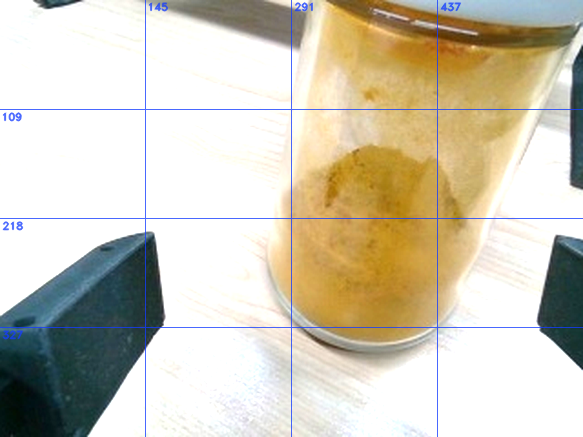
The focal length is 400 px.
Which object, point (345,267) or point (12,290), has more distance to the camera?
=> point (12,290)
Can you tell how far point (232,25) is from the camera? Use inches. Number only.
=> 9.1
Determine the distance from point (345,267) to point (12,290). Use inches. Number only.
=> 3.2
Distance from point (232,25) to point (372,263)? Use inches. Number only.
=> 8.1
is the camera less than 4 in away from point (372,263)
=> yes
